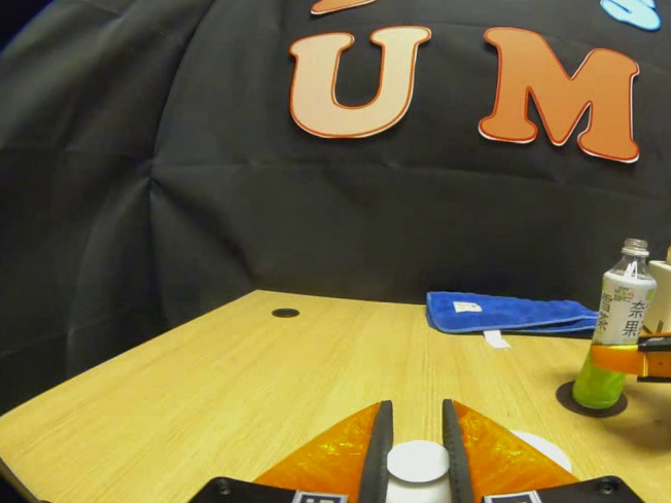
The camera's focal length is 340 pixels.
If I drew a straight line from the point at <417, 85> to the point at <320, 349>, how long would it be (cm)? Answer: ~60.3 cm
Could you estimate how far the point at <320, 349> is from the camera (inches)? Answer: ~19.2 in
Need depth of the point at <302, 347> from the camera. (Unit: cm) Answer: ~49.3 cm
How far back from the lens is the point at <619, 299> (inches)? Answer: ~8.8 in
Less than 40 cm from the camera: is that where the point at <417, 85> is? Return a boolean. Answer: False
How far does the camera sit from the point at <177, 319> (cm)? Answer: ~74.6 cm
